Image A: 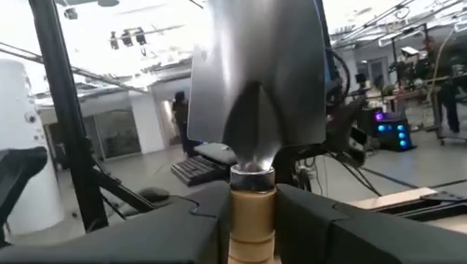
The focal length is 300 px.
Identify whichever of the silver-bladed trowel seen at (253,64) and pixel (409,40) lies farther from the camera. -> pixel (409,40)
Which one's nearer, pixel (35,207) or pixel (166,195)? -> pixel (166,195)
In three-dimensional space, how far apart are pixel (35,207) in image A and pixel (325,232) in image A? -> 447 centimetres
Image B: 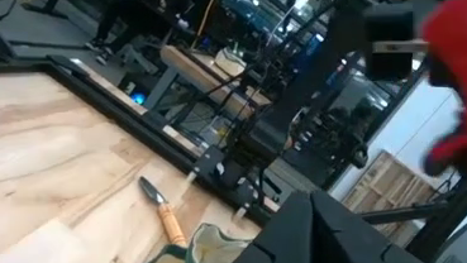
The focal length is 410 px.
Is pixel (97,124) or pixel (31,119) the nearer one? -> pixel (31,119)
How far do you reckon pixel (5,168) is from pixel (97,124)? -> 30 centimetres
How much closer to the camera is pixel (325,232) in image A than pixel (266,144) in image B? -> 75 centimetres
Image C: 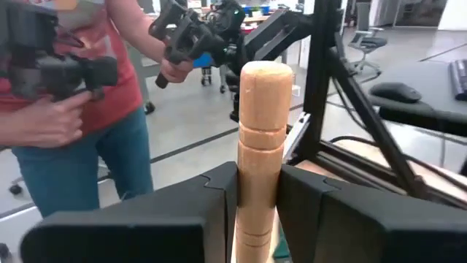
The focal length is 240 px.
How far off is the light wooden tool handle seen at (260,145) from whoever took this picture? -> 9 centimetres
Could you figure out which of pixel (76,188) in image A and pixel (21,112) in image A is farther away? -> pixel (21,112) in image A
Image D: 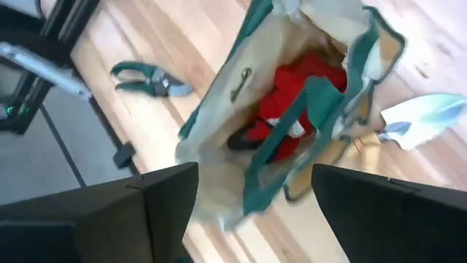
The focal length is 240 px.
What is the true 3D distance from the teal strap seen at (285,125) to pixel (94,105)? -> 44 centimetres
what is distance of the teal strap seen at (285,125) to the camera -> 16 centimetres
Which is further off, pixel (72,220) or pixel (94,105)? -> pixel (94,105)
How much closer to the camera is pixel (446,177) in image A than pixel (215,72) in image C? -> 69 centimetres
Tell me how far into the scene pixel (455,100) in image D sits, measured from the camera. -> 22 centimetres
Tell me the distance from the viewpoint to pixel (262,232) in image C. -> 10 centimetres
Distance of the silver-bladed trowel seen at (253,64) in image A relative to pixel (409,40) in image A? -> 560 centimetres
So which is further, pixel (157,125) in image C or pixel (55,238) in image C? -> pixel (157,125) in image C
